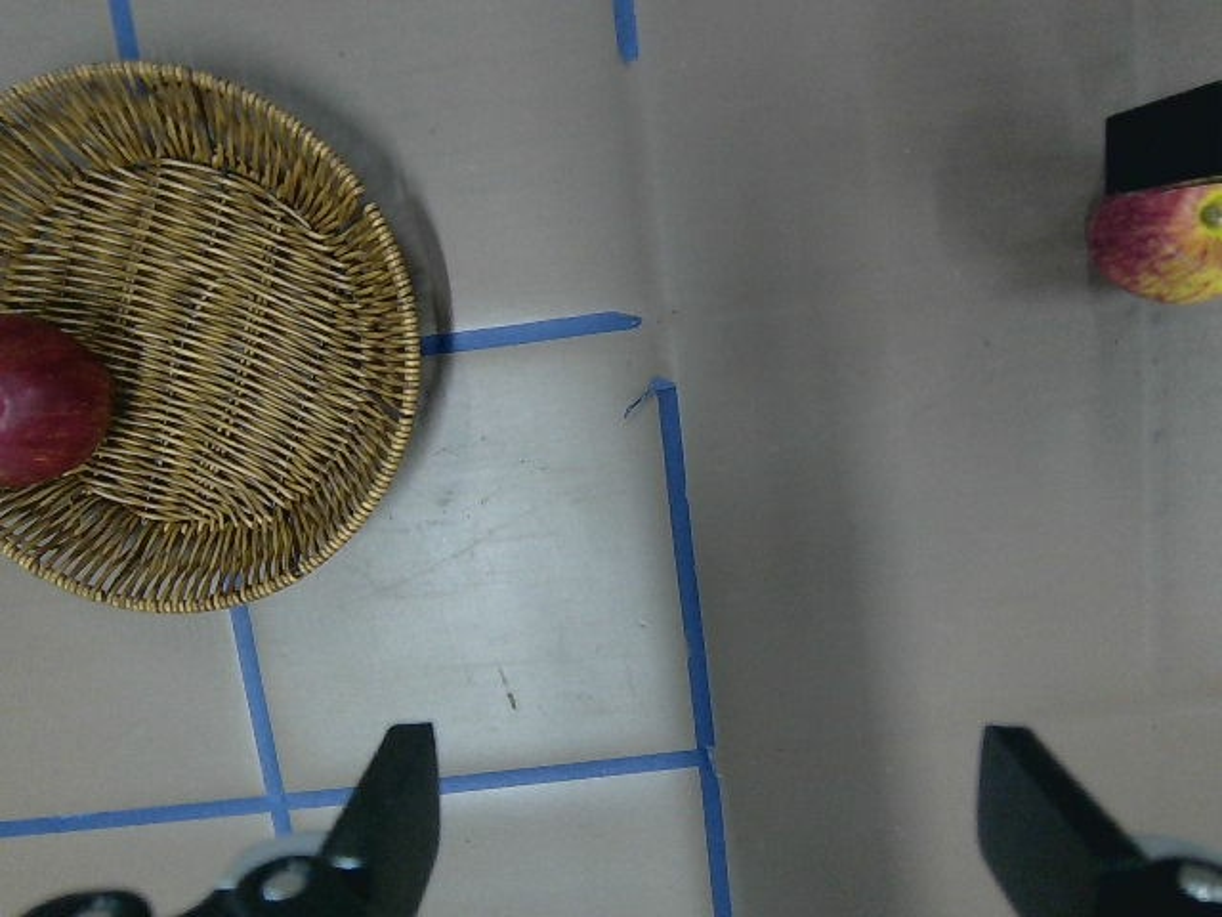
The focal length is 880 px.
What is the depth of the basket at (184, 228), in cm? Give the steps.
Actual span ≈ 24.2 cm
Edges: (210, 75), (210, 608)
Span in the image = 608 - 75 = 533 px
Depth = focal length · actual span / span in the image = 880 · 24.2 / 533 = 40.0 cm
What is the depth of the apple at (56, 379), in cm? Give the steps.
Actual span ≈ 6.8 cm
Edges: (56, 327), (56, 476)
Span in the image = 476 - 327 = 149 px
Depth = focal length · actual span / span in the image = 880 · 6.8 / 149 = 40.2 cm
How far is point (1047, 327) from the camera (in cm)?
43.6
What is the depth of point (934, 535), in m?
0.453
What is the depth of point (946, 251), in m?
0.430
